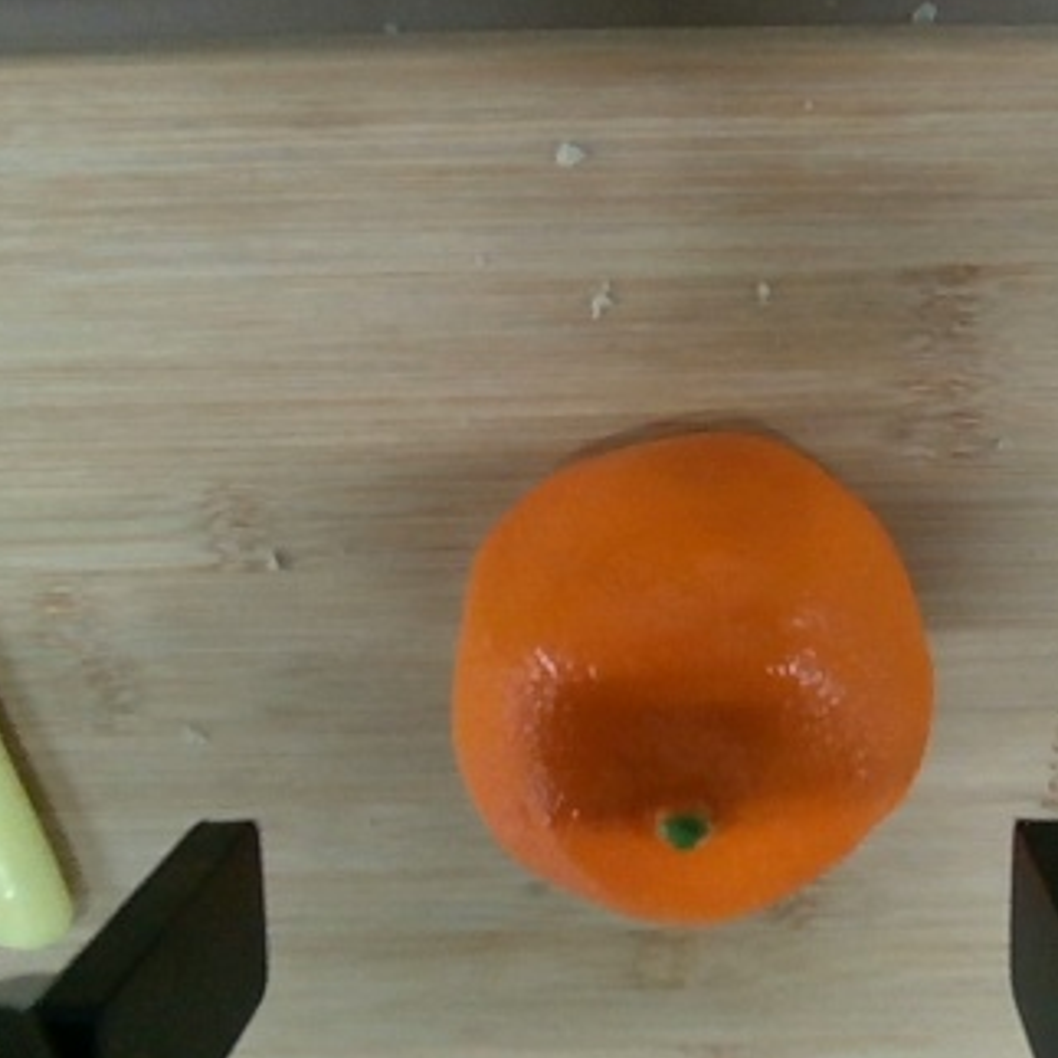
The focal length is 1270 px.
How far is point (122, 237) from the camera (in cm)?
19.9
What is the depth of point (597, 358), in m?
0.208
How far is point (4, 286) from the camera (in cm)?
20.2
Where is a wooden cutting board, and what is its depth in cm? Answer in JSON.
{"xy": [234, 329], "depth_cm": 20.6}
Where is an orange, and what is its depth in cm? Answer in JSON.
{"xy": [692, 656], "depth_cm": 17.0}
